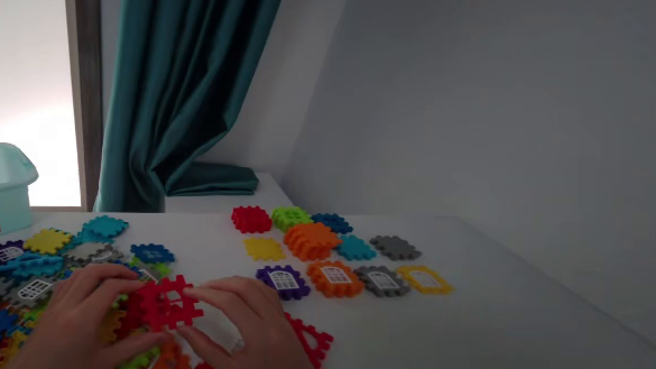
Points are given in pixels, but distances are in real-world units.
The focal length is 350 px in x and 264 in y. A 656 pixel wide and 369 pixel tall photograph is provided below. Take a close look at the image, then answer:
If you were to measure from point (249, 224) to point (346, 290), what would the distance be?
167 millimetres

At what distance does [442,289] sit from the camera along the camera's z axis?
58.8cm

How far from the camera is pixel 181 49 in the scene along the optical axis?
762 mm

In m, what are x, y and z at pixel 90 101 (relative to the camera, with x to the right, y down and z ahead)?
(-0.664, -0.320, 0.865)

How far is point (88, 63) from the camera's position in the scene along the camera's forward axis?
0.79 metres

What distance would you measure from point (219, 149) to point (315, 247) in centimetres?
75.5

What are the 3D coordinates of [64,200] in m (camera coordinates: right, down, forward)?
(-1.040, 0.120, 1.218)

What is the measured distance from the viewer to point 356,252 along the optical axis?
0.60 m

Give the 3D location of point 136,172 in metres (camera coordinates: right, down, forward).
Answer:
(-0.570, -0.034, 1.012)

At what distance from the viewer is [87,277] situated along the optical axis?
0.27 metres

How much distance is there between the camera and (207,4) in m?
0.73

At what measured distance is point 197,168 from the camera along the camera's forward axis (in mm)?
1176

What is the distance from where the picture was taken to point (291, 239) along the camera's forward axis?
1.823 ft

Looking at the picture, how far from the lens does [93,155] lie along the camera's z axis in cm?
100.3

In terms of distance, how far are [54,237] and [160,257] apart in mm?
154
